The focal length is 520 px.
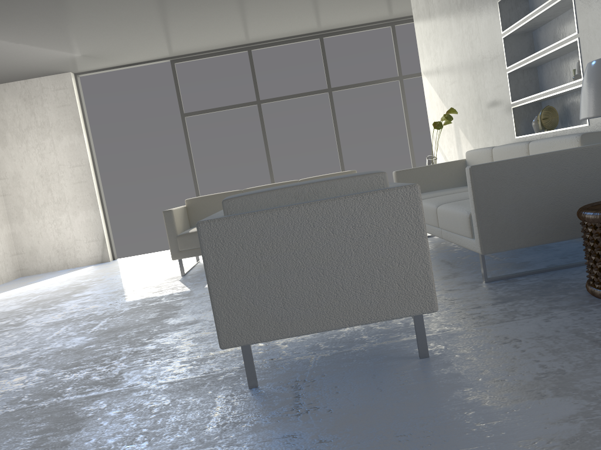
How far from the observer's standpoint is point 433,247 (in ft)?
12.6

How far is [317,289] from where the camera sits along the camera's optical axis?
173 cm

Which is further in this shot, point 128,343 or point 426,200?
point 426,200

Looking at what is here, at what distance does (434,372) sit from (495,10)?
3112 millimetres

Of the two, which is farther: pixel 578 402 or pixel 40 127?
pixel 40 127

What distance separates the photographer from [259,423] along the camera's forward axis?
1.51m

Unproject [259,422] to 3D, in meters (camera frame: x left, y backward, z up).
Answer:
(0.12, -1.51, -0.57)

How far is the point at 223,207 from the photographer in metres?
1.76

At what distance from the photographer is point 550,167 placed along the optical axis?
2505 millimetres

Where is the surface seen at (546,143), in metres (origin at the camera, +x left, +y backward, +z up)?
(-1.38, -2.91, 0.45)

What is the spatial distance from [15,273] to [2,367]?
4.74 m

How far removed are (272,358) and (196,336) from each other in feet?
2.12

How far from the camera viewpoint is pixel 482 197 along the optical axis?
2509 mm

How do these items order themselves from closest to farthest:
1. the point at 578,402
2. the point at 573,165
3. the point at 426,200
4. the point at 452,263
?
the point at 578,402 < the point at 573,165 < the point at 452,263 < the point at 426,200

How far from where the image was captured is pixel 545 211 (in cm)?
252

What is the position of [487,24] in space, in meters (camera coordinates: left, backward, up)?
(-1.42, -3.97, 1.53)

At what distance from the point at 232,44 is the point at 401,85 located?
2.28m

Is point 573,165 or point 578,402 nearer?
point 578,402

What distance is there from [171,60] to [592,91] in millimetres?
5859

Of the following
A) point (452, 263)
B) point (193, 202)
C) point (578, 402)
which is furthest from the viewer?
point (193, 202)

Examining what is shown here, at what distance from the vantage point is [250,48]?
685 centimetres

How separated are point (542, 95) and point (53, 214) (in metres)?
5.97

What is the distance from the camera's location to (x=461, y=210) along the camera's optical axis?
2.73m
